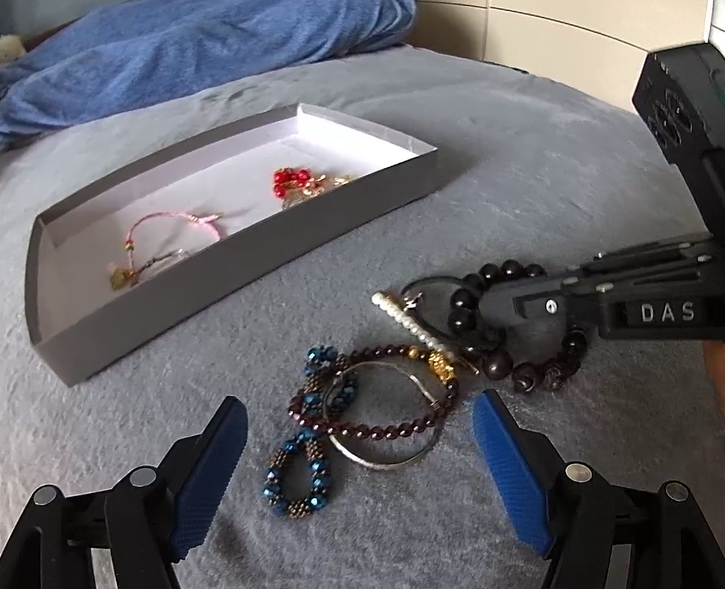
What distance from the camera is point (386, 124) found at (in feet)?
1.376

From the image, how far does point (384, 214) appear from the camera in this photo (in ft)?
0.858

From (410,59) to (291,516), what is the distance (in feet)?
3.210

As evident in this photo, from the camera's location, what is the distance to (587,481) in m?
0.059

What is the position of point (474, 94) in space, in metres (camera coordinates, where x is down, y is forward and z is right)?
(-0.336, 0.547, 0.188)

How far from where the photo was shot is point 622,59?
84.5cm

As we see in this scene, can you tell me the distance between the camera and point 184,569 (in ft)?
0.325

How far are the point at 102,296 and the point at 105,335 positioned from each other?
6.8 centimetres

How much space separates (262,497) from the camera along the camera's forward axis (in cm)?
12.4

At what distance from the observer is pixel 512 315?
164mm

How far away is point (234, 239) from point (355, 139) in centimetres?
19.5

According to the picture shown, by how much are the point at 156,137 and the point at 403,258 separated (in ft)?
1.381

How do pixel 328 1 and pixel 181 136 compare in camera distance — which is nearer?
pixel 181 136

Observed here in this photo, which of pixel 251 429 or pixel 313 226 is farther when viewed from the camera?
pixel 313 226

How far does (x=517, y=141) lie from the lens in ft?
1.266

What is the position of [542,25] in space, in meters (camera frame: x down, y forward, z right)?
(-1.017, 1.020, 0.674)

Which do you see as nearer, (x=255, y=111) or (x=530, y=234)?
(x=530, y=234)

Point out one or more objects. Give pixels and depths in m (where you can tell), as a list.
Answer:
- pearl bar (404,318): 0.185 m
- big dark bead bracelet (538,373)
- folded blue blanket (203,36): 0.714 m
- silver bangle (392,455)
- blue bead strand (301,472)
- garnet bead bracelet (373,427)
